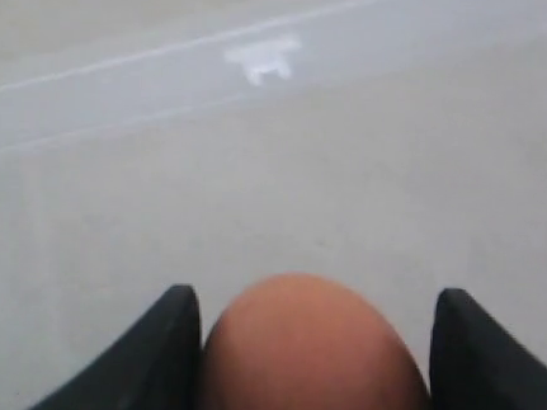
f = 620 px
Relative to the camera, the box located at (x=425, y=28) sits at a depth of 26.0 cm.
Along the camera's viewing axis, pixel (x=329, y=354) is 10.2 cm out.
The segment joining pixel (x=438, y=366) and the box located at (x=425, y=28) has a length of 18.4 cm.
The z-distance from the camera to pixel (x=438, y=366) is 11.2 cm.
Relative to the camera, pixel (x=350, y=225) sits at a depth of 25.6 cm.
Pixel (x=262, y=149) has a depth from the camera of 26.8 cm.
The camera is separated from pixel (x=117, y=141) by 28.2 cm.
Going straight from pixel (x=262, y=149) to pixel (x=350, y=225) covers 5.0 cm.
